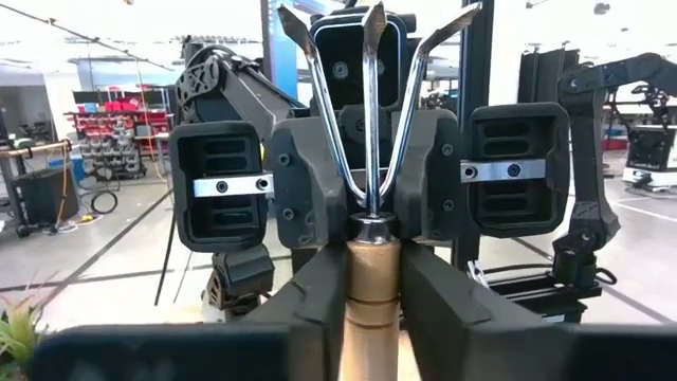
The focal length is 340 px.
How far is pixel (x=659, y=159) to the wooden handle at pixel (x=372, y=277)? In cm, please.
Roughly 539.7 cm.
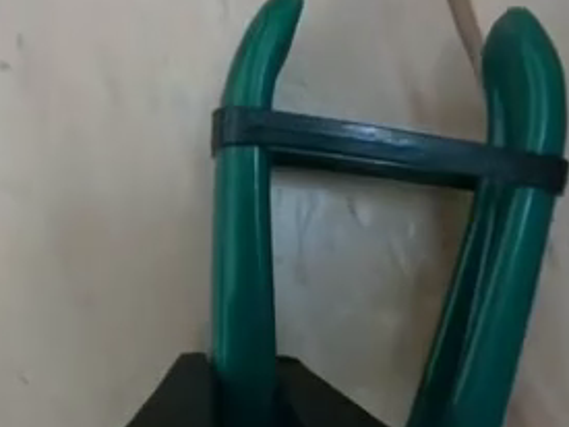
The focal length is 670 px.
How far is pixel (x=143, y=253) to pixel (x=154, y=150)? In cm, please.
Roughly 1.6 cm.
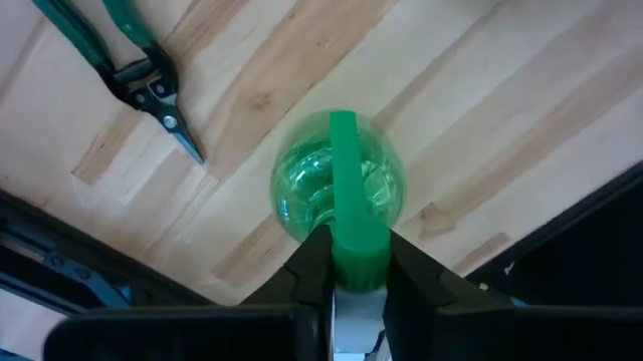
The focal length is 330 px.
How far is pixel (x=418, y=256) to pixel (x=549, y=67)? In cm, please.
Roughly 21.7 cm.
